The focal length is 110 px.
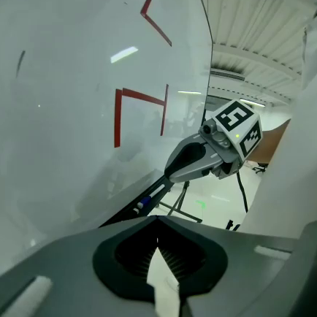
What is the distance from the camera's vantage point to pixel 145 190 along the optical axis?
273mm

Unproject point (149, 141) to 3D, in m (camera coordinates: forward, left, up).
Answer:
(0.231, 0.019, 0.037)

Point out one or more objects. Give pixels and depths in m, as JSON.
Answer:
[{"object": "tray", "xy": [124, 212], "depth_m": 0.204}]

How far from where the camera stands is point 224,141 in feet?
0.58

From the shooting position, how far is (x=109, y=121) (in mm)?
132

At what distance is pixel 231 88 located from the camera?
3.72m

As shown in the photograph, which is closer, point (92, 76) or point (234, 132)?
point (92, 76)

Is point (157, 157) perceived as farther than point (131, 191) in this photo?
Yes

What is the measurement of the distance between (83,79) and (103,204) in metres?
0.17

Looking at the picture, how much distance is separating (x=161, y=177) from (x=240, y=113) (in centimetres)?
27.1

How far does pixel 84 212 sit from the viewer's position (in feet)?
0.42

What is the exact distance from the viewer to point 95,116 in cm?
11.3

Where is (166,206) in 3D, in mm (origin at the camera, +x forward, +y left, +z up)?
(1238, -92, -570)

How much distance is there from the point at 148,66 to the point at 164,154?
22.0cm

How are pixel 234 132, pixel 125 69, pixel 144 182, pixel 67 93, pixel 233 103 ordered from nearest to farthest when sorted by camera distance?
pixel 67 93
pixel 125 69
pixel 234 132
pixel 233 103
pixel 144 182

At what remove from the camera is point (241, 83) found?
310.1 centimetres

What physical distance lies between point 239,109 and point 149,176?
0.24 m

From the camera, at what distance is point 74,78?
77 millimetres
